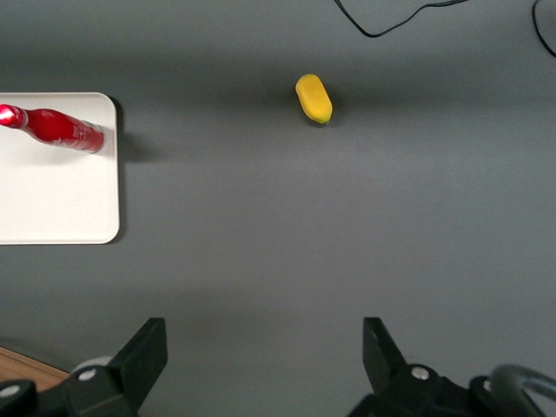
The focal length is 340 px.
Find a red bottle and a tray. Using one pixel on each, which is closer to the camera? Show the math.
Red bottle: pixel (55, 128), depth: about 46.6 cm
Tray: pixel (58, 191), depth: about 59.5 cm
Comparison: 46.6 < 59.5
Closer to the camera: red bottle
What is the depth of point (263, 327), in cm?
61.7
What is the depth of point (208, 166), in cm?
59.9
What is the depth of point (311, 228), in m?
0.609
